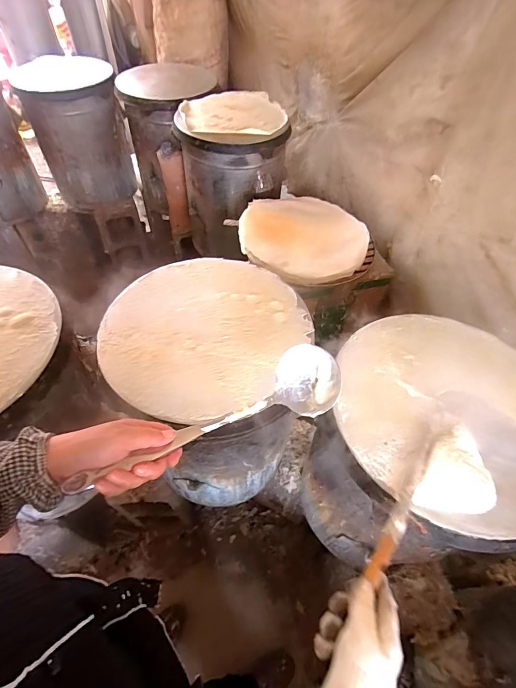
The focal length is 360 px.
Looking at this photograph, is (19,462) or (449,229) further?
(449,229)

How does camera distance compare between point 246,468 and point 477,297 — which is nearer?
point 246,468

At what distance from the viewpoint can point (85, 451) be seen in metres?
0.354

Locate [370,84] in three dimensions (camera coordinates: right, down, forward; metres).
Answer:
(0.330, -0.764, 1.066)

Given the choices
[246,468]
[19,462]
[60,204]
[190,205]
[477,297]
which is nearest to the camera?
[19,462]

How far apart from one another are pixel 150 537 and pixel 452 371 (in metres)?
1.139

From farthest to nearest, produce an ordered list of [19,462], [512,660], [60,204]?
[60,204] > [512,660] > [19,462]

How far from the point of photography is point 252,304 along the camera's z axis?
71.2 centimetres

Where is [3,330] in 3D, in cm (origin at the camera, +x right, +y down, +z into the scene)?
(-45.7, -2.4, 65.0)

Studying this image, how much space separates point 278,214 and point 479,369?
0.748 metres

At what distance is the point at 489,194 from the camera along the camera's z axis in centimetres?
81.9

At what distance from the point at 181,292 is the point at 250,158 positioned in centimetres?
71.5

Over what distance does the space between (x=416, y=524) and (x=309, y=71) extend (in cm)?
153.7

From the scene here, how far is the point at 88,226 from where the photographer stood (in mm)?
1938

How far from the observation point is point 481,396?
59.6cm

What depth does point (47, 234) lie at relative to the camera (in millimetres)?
1980

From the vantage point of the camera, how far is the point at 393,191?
3.650 ft

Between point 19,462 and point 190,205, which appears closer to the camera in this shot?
point 19,462

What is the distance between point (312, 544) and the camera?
3.980 feet

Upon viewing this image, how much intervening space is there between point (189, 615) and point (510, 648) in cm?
99.2

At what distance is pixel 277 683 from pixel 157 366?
3.386 feet

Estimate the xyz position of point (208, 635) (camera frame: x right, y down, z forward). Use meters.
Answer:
(-0.159, 0.940, 1.167)

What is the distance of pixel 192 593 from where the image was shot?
1209mm
